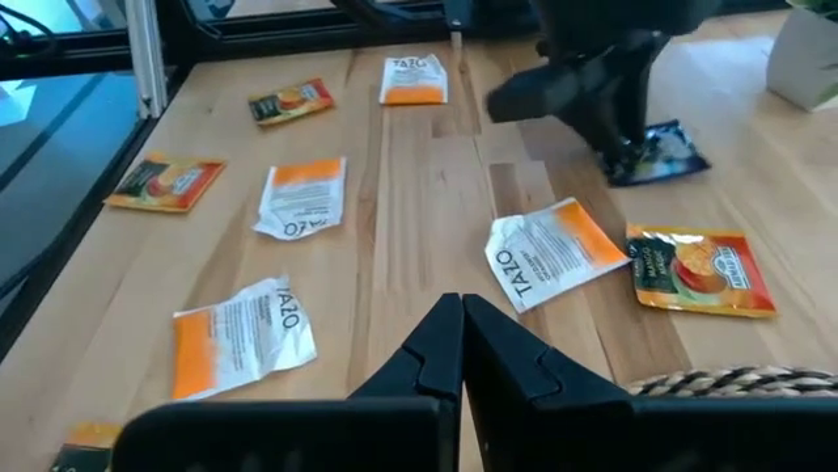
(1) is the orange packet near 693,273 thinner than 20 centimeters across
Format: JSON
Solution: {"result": true}
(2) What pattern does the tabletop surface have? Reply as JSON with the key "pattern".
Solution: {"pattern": "wood grain"}
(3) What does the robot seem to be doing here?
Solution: Picking up or sorting packets
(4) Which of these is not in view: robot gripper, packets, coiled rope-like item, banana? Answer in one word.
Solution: Banana
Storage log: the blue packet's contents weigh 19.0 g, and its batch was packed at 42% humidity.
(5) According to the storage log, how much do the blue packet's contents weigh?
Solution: 19.0 g
